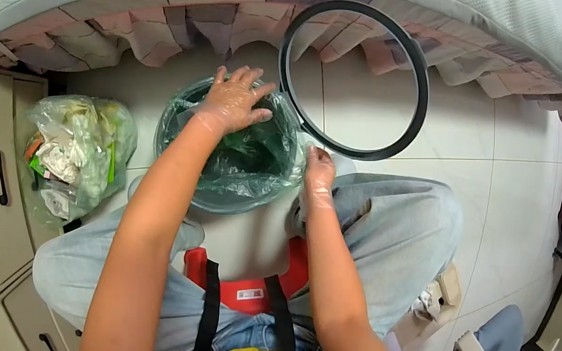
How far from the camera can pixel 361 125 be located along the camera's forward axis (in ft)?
2.691

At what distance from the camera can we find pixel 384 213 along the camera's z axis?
1.491 ft

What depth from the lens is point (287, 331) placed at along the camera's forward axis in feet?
1.390

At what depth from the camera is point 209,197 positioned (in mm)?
514

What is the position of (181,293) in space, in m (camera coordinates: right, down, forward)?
(-0.180, 0.217, 0.466)

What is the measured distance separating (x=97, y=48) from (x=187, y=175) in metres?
0.431

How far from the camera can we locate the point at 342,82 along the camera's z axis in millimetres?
795

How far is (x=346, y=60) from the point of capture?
30.39 inches

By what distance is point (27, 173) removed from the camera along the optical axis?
49.0 centimetres

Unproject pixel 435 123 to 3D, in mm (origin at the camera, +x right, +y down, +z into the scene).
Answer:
(570, -195, 918)

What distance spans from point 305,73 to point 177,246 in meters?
0.603

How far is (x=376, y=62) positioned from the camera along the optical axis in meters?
0.746

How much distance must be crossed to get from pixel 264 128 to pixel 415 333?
1.028m

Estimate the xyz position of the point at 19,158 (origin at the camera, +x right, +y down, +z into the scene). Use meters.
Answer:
(-0.617, -0.053, 0.460)

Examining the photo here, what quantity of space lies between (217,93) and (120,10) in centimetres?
22.2

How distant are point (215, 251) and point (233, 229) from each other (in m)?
0.093

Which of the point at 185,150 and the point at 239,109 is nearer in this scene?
the point at 185,150

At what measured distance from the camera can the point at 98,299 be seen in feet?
0.683

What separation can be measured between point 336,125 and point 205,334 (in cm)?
66.4
